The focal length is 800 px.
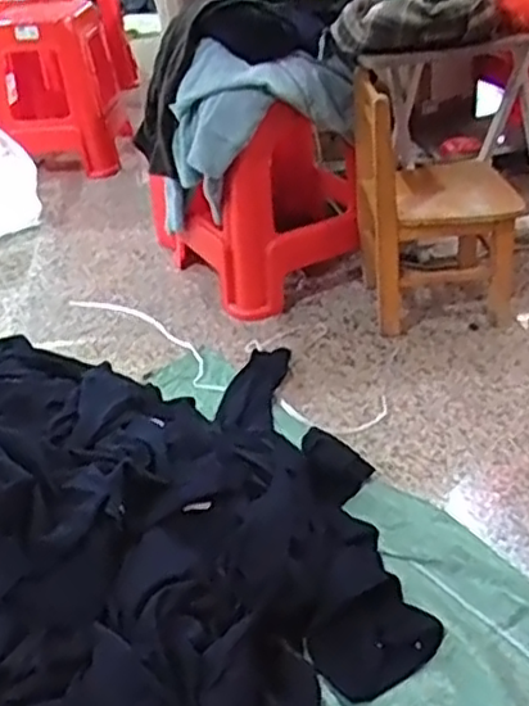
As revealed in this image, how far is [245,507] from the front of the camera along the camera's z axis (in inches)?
42.89

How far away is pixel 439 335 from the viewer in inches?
65.16

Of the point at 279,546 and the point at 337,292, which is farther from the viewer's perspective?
the point at 337,292

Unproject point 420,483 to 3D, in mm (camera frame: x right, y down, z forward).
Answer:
(250, 208, 1312)

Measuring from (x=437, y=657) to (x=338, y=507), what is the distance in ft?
0.881

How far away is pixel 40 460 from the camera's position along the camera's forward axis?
3.370 feet

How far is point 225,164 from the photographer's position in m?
1.593

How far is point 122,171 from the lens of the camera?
8.223 feet

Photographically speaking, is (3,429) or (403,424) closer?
(3,429)

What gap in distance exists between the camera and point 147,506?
3.375 ft

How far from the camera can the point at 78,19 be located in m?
2.370

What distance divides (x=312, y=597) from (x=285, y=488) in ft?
0.497

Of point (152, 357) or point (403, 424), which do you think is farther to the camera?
point (152, 357)

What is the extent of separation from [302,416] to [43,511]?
586 mm

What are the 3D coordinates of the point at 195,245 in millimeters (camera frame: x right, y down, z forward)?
(-159, -248, 1847)

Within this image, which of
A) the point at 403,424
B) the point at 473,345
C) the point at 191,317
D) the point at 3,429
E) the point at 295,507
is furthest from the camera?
the point at 191,317

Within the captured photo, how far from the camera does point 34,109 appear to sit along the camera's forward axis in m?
2.520

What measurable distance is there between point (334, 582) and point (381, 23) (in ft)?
3.295

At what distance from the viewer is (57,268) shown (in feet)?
6.600

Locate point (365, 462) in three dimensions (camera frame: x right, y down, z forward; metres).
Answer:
(0.164, 0.179, 1.331)

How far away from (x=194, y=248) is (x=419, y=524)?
0.898 meters

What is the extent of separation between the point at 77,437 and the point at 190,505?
0.187 metres

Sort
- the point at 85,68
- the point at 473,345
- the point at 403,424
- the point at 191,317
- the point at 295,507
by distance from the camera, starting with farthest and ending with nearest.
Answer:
the point at 85,68
the point at 191,317
the point at 473,345
the point at 403,424
the point at 295,507
